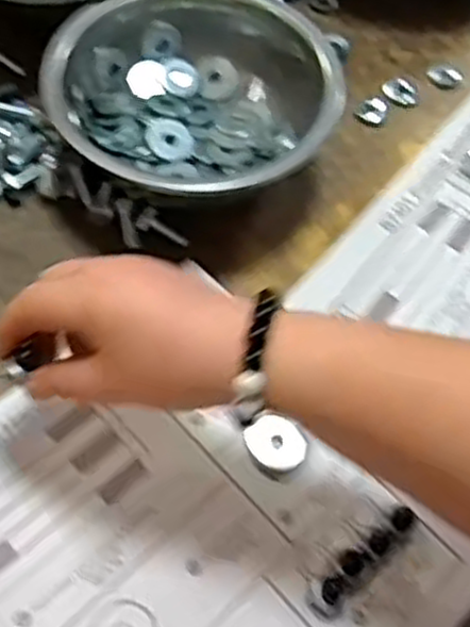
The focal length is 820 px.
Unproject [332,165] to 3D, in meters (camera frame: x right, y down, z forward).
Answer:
(0.064, -0.099, 0.551)

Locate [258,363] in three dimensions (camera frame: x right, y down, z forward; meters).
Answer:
(0.009, 0.019, 0.324)

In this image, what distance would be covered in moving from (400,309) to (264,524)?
0.156m

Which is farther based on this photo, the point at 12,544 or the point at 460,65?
the point at 460,65

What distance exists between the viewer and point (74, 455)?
41.8 cm

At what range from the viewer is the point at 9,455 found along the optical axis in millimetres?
413

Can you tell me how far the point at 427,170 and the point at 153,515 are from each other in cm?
29.6

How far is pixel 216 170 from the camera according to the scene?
520 mm

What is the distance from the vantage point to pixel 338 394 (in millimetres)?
318

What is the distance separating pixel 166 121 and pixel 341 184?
0.122m

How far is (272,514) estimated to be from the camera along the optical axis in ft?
1.385

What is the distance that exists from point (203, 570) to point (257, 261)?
18.7 centimetres

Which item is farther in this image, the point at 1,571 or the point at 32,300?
the point at 1,571

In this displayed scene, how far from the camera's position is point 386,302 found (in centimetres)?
49.8

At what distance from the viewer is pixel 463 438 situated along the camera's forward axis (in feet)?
1.027

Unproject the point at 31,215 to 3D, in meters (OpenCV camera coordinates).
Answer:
(-0.127, -0.061, 0.497)

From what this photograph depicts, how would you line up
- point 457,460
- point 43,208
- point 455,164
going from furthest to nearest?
point 455,164 > point 43,208 > point 457,460

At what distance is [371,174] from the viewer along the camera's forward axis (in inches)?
21.60

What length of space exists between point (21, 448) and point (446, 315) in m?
0.255

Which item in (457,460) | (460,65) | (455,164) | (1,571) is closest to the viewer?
(457,460)

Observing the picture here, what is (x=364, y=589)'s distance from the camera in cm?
40.8

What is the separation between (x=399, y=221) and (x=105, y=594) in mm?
287

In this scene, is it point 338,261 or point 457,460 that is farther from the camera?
point 338,261
